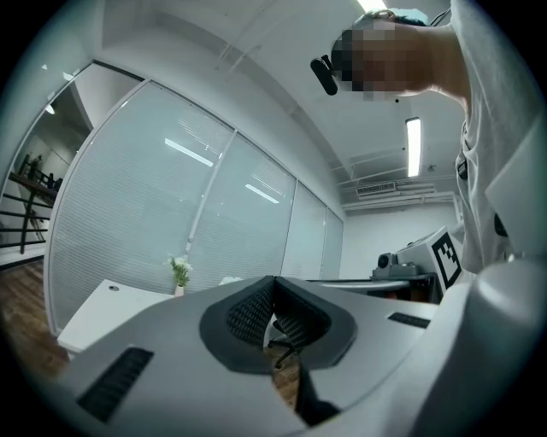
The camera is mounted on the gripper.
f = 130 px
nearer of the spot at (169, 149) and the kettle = not found
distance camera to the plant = 0.67 m
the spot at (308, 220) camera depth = 2.03 m
